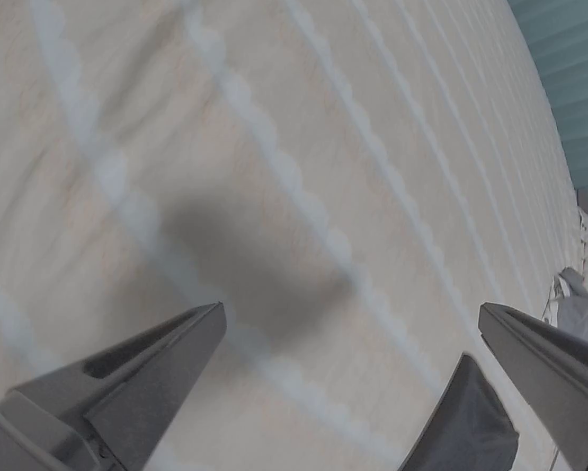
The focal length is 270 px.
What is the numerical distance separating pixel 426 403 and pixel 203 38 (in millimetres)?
331

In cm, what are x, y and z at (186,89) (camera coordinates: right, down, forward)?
(-5.8, -7.1, 12.7)

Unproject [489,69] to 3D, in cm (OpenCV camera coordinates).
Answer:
(33.8, -28.2, 34.3)

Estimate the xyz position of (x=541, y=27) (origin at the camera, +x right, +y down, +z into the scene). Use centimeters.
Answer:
(113.8, -93.8, 70.8)

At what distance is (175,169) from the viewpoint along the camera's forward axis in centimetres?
12.7

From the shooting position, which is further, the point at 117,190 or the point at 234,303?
the point at 234,303

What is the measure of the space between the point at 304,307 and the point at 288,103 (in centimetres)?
12.2

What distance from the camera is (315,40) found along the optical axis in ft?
0.54

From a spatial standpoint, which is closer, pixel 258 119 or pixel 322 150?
pixel 258 119

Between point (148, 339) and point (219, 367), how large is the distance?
7.1 centimetres

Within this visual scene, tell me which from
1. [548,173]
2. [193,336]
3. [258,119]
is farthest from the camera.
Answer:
[548,173]

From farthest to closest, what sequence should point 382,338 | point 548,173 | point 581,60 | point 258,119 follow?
point 581,60 > point 548,173 > point 382,338 > point 258,119

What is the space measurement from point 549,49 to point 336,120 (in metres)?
1.52

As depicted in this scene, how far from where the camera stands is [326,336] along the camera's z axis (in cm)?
17.0

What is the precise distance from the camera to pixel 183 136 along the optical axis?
0.13 m

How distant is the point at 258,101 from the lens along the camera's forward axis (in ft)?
0.48

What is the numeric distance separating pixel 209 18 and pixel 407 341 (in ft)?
0.87

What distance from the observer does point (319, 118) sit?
16.7 centimetres

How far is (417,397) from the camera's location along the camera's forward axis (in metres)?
0.22

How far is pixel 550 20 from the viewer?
652 millimetres

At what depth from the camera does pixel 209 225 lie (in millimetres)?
136

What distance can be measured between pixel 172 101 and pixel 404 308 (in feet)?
0.69
